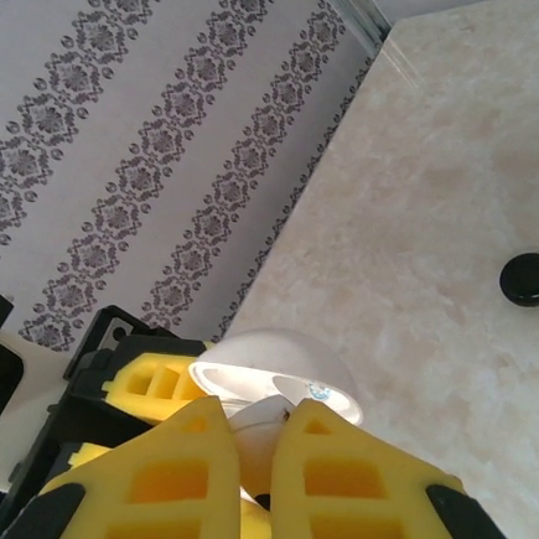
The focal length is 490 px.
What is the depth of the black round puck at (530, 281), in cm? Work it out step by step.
Actual size ≈ 4.8 cm
Endpoints: (530, 253), (530, 306)
Size in pixels = 306 - 253 = 53 px
Distance = focal length × actual size / size in pixels = 490 × 4.8 / 53 = 44.4 cm
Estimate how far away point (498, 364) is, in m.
0.422
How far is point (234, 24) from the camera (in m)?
0.689
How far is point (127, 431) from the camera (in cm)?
18.2
